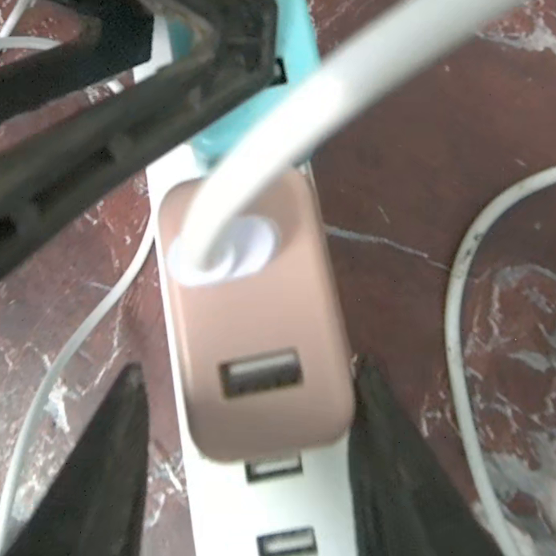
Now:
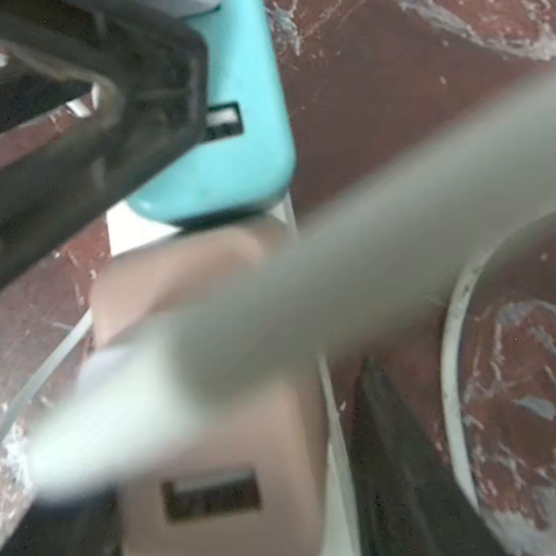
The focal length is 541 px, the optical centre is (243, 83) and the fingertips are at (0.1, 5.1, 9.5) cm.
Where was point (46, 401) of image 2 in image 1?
[87, 356]
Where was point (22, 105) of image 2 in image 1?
[101, 63]
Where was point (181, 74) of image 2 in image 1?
[257, 27]
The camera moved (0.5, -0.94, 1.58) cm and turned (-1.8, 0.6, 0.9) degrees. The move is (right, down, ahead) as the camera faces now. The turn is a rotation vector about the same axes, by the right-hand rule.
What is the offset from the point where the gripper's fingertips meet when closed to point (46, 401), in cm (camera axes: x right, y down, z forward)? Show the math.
In image 1: (87, 356)
Lens distortion: small
Corrected for the turn = (87, 356) rotated by (1.8, -0.6, -0.9) degrees = (87, 338)
Disparity in y = 338 - 401 = -63 px
Pixels from centre = 338 - 83 = 255 px
Depth = (focal length * move down - pixels from centre * move ahead) / disparity = (541 * (-0.94) - 255 * 1.58) / (-63) = (-508.54 - 402.9) / (-63) = -911.44 / (-63) = 14.5 cm
Right of the camera ≈ -5.3 cm
Down from the camera ≈ 8.0 cm
Offset = (right, down, depth) - fingertips = (-5.3, 8.0, 14.5) - (0.1, 5.1, 9.5) = (-5.4, 2.9, 5.0) cm
Between the fingers? no
